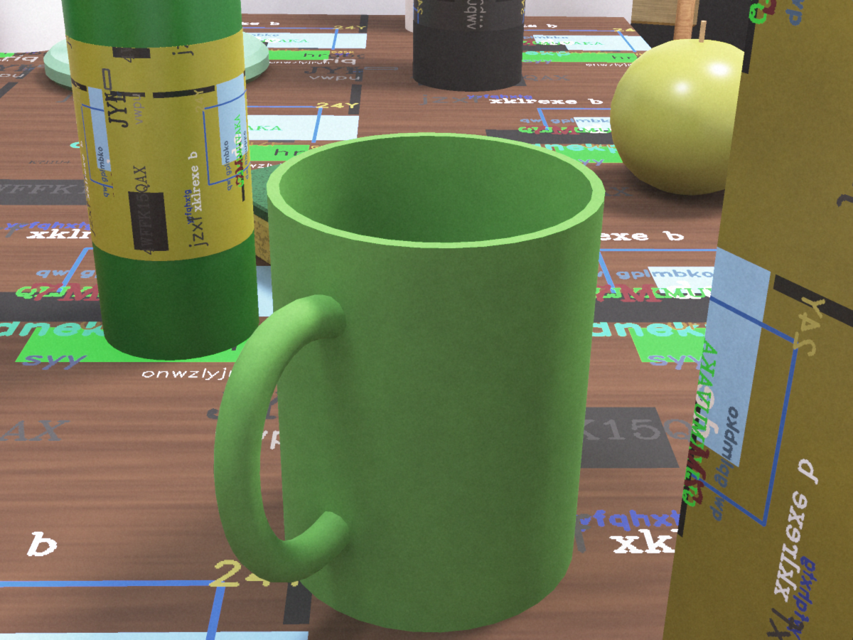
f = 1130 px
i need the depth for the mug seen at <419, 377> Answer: About 0.257 m
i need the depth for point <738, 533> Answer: About 0.232 m
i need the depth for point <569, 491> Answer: About 0.296 m
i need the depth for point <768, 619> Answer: About 0.230 m
